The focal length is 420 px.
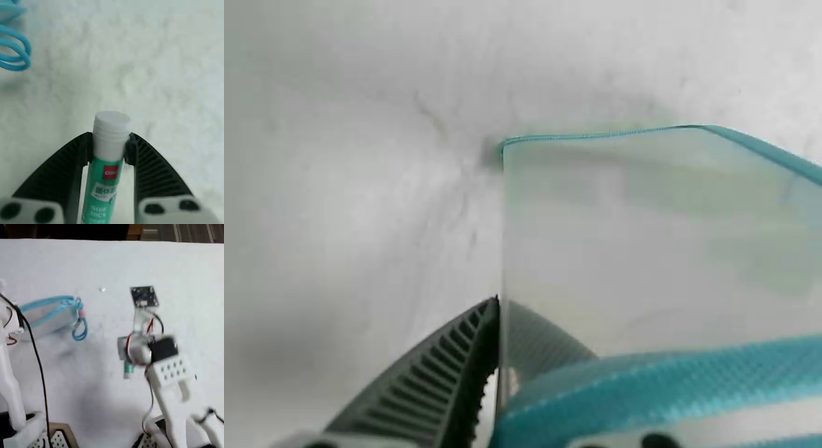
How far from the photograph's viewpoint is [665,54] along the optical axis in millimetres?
254

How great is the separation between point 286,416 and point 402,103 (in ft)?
0.699

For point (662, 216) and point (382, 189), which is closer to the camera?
point (662, 216)

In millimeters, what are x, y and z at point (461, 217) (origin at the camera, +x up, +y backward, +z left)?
(4, -260, 37)

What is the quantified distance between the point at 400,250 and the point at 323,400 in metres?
0.110

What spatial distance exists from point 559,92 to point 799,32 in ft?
0.487

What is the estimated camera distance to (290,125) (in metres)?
0.254

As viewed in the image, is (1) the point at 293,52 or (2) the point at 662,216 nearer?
(2) the point at 662,216

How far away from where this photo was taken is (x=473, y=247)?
0.262 metres

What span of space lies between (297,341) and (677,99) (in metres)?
0.279

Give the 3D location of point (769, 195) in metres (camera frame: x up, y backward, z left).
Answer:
(0.014, -0.196, -0.114)

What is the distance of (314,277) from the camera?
0.860 feet

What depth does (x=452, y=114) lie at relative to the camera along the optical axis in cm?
25.5

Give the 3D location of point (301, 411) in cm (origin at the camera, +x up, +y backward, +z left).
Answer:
(-12.0, -27.1, 14.2)

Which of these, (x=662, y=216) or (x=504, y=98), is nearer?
(x=662, y=216)

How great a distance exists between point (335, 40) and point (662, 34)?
194 mm

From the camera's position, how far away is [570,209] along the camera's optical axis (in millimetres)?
190

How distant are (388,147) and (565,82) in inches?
4.47

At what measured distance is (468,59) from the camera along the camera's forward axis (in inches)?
9.91

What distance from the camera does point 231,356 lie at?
267 millimetres

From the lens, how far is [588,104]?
256mm
